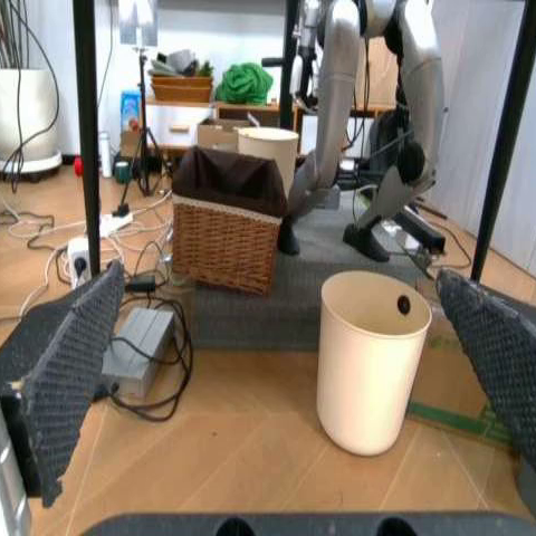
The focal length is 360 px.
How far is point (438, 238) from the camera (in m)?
1.404
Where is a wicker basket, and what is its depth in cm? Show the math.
Location: (226, 245)
Edge pixels: (174, 236), (275, 256)
Apparent span = sqrt((275 - 174)^2 + (256 - 236)^2) = 103 px
Real span: about 29.2 cm
Distance = focal length * real span / apparent span = 360 * 29.2 / 103 = 102.1 cm
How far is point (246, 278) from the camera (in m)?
1.064
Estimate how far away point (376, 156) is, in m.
2.120
